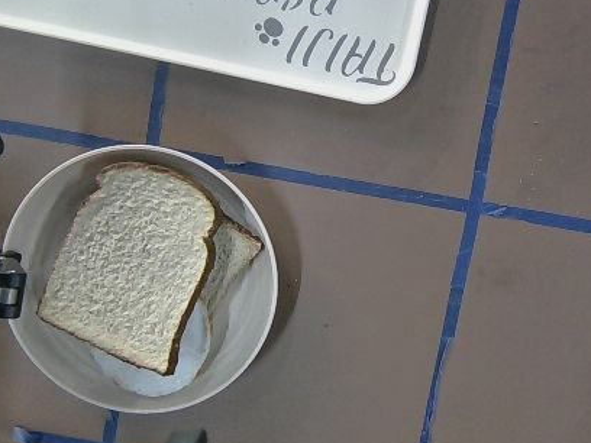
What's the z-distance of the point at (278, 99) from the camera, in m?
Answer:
0.496 m
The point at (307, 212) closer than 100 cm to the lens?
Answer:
yes
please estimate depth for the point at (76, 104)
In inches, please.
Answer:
20.3 in
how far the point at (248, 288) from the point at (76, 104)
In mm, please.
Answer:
188 mm
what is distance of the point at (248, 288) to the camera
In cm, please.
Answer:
50.2 cm
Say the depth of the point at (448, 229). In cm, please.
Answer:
49.4 cm
